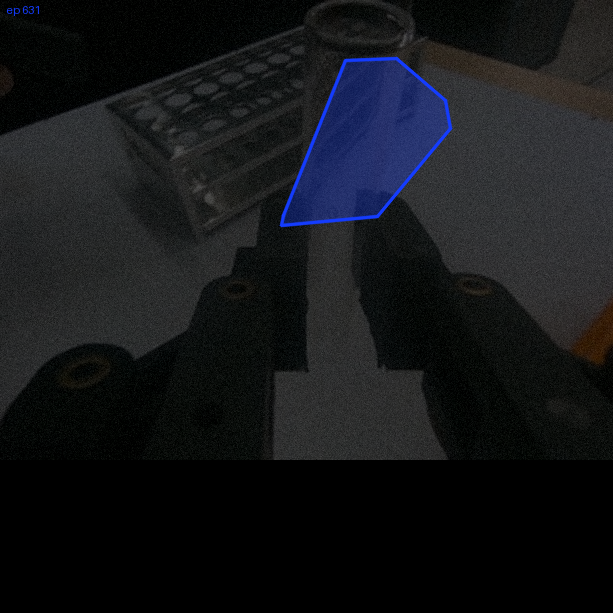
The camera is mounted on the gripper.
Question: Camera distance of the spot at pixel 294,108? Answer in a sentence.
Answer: The spot at pixel 294,108 has a depth from the camera of 29cm.

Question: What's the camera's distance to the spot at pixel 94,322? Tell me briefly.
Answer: The spot at pixel 94,322 is at a depth of 25cm.

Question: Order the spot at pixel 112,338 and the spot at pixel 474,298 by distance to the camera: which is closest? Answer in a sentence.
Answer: Looking at the spot at pixel 112,338 and the spot at pixel 474,298, the camera sits closer to the spot at pixel 474,298.

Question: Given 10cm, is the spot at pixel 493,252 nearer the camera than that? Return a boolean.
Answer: False

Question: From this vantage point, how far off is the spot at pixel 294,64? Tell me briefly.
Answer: The depth of the spot at pixel 294,64 is 33cm.

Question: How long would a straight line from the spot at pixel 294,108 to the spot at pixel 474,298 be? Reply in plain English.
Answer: Straight-line distance, the spot at pixel 294,108 to the spot at pixel 474,298: 24cm.

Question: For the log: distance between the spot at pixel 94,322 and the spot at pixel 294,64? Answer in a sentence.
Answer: Taking depth into account, the spot at pixel 94,322 and the spot at pixel 294,64 are 24cm apart.

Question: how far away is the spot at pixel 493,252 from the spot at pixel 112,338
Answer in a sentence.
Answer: Going straight from the spot at pixel 112,338 to the spot at pixel 493,252 covers 24cm.

